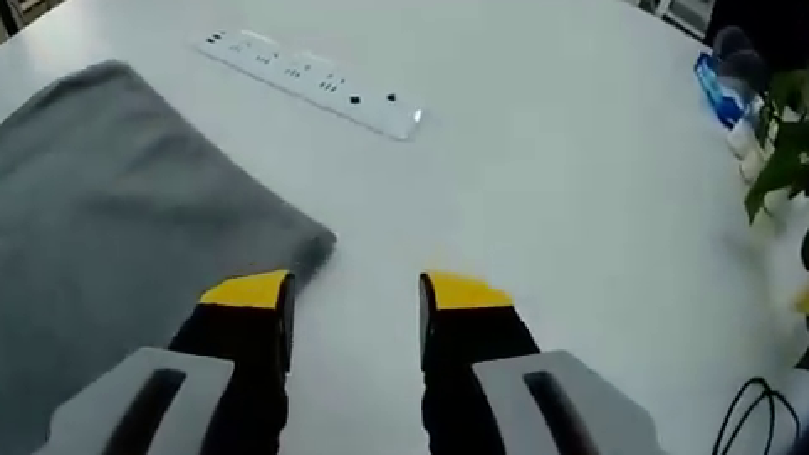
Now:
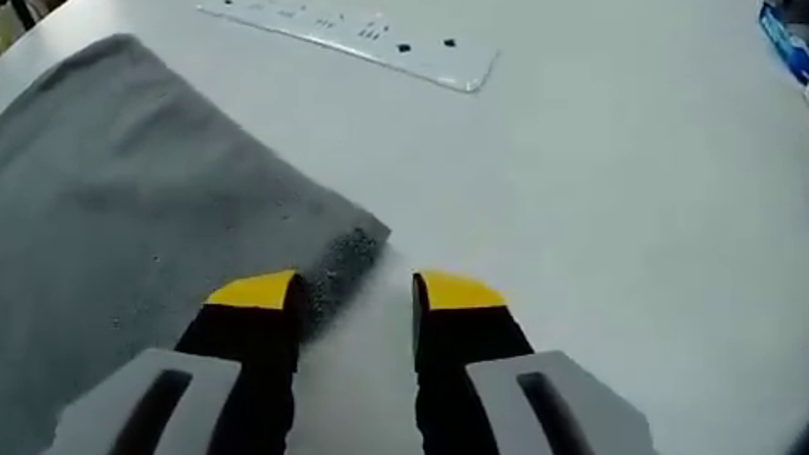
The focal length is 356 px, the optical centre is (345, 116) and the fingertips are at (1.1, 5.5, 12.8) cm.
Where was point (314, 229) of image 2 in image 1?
[288, 235]
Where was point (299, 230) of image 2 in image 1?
[277, 236]
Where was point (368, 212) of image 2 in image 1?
[326, 228]
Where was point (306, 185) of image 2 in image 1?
[279, 204]
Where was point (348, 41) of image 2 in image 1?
[311, 91]
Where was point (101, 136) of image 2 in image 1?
[103, 158]
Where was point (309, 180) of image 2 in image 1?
[281, 200]
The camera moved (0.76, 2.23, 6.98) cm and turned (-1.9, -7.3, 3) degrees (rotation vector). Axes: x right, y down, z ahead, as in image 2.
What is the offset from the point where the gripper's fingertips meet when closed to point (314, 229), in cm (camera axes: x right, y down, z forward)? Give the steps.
Same point in image 1: (288, 235)
Lens distortion: too large to triangulate
Depth ≈ 15.0 cm
Right of the camera = (x - centre x) × depth / focal length = (314 - 345) × 15.0 / 356 = -1.3 cm
Down from the camera = (y - centre y) × depth / focal length = (229 - 116) × 15.0 / 356 = 4.8 cm
From the fingertips = (right, down, depth) - fingertips = (-1.3, 4.8, 15.0) - (1.1, 5.5, 12.8) = (-2.4, -0.7, 2.2) cm
Would the fingertips close on that exact spot? no
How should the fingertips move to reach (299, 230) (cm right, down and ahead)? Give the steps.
Same point in image 1: (277, 236)
Lens distortion: too large to triangulate
Depth ≈ 15.1 cm
Right of the camera ≈ -2.0 cm
Down from the camera ≈ 5.1 cm
From the fingertips = (right, down, depth) - fingertips = (-2.0, 5.1, 15.1) - (1.1, 5.5, 12.8) = (-3.1, -0.4, 2.3) cm
Would the fingertips close on that exact spot? no
